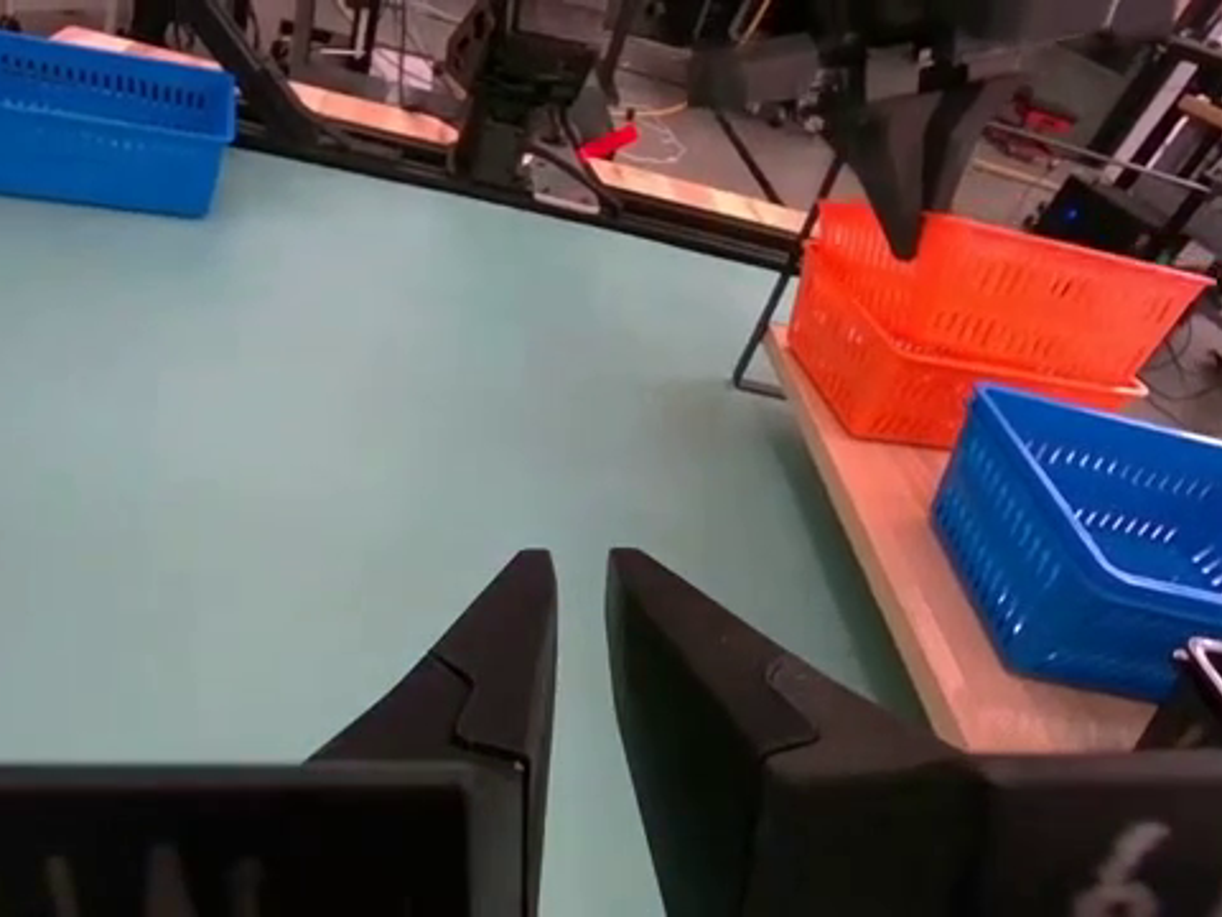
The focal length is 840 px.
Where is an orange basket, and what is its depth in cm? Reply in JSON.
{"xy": [1047, 306], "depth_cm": 40.1}
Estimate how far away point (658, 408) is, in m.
0.457
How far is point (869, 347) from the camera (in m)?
0.396
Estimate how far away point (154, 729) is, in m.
0.251
